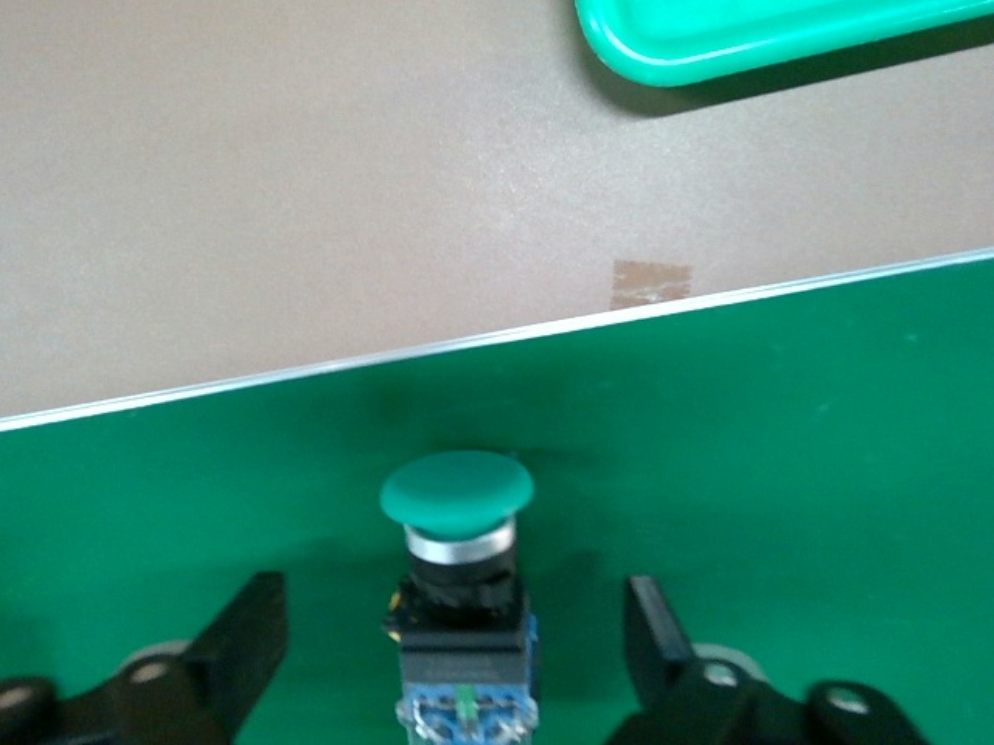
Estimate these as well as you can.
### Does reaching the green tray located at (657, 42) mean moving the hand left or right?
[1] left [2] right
[2] right

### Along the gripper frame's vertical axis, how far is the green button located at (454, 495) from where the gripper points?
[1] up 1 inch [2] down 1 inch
[1] up 1 inch

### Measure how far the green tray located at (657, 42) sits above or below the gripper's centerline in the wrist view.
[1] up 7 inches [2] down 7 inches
[1] up 7 inches

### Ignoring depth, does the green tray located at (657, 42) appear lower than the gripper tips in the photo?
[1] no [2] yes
[1] no

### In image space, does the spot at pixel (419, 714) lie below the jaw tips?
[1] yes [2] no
[1] yes

